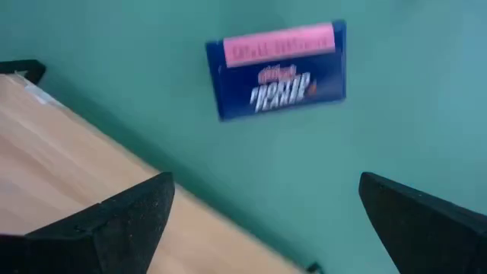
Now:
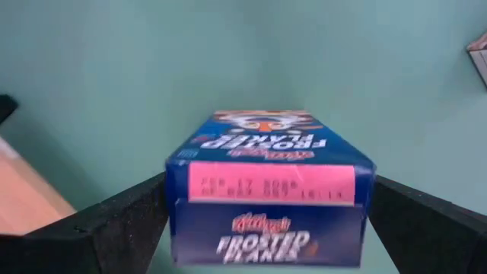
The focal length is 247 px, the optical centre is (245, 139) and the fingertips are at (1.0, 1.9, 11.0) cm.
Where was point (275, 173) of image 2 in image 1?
[281, 36]
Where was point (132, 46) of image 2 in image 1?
out of view
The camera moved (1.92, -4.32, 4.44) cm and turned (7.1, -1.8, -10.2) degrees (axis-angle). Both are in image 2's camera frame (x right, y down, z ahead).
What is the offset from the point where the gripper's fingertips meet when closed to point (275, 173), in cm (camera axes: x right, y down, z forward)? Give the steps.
In image 1: (281, 36)
Lens distortion: small
Corrected for the turn = (281, 36) rotated by (-7.1, 1.8, 10.2) degrees = (302, 78)
Disparity in y = 78 - 173 = -95 px
Pixels from centre = 78 - 139 = -61 px
Depth = (focal length * move down - pixels from centre * move ahead) / disparity = (247 * (-4.32) - (-61) * 4.44) / (-95) = (-1067.04 - (-270.84)) / (-95) = -796.2 / (-95) = 8.4 cm
Right of the camera = (x - centre x) * depth / focal length = (275 - 245) * 8.4 / 247 = 1.0 cm
Down from the camera = (y - centre y) * depth / focal length = (173 - 139) * 8.4 / 247 = 1.2 cm
Offset = (right, down, depth) - fingertips = (1.0, 1.2, 8.4) - (1.0, 1.9, 11.0) = (0.0, -0.7, -2.6) cm
Between the fingers? maybe
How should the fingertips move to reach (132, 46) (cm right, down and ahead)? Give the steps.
In image 1: out of view, so can't triangulate
Depth by eye: about 19.6 cm
Right of the camera = (x - centre x) * depth / focal length = (132 - 245) * 19.6 / 247 = -9.0 cm
Down from the camera = (y - centre y) * depth / focal length = (46 - 139) * 19.6 / 247 = -7.4 cm
Offset = (right, down, depth) - fingertips = (-9.0, -7.4, 19.6) - (1.0, 1.9, 11.0) = (-10.0, -9.3, 8.6) cm
Between the fingers? no
